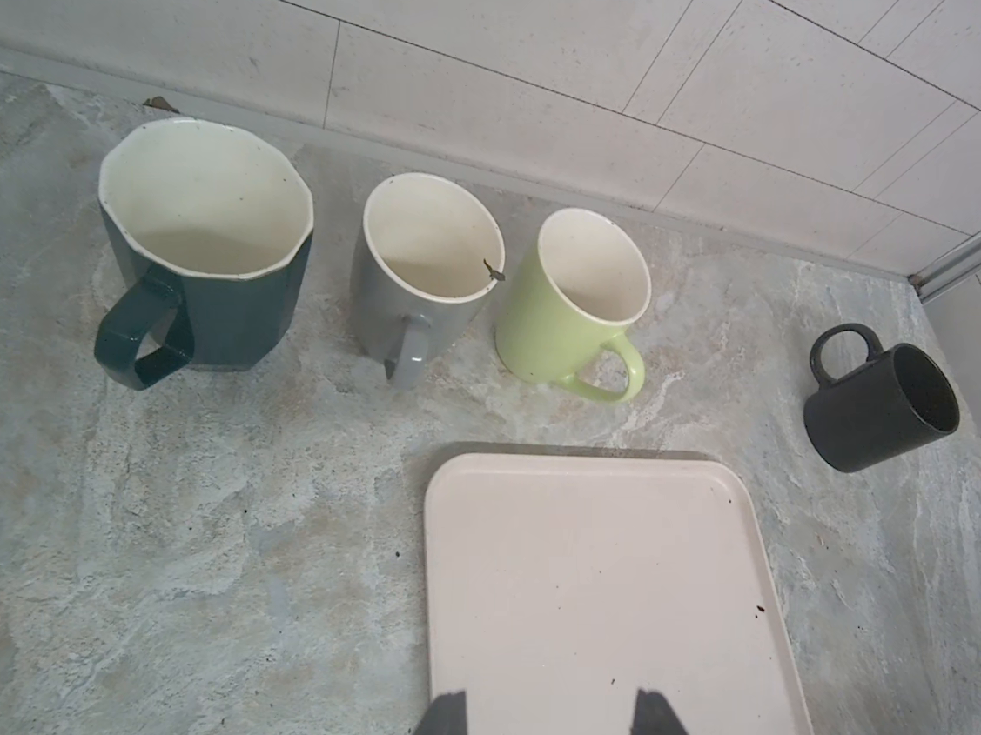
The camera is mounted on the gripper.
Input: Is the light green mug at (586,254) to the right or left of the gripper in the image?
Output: right
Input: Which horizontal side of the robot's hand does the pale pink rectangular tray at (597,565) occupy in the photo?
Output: right
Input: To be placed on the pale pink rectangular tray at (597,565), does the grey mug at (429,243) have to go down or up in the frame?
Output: down
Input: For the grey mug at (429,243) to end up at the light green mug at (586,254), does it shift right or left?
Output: right
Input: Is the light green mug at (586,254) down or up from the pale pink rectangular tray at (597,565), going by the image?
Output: up
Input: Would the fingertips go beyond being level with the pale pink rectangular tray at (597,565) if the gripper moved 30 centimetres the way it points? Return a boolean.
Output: true
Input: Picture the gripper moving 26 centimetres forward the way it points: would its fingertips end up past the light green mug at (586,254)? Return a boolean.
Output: false
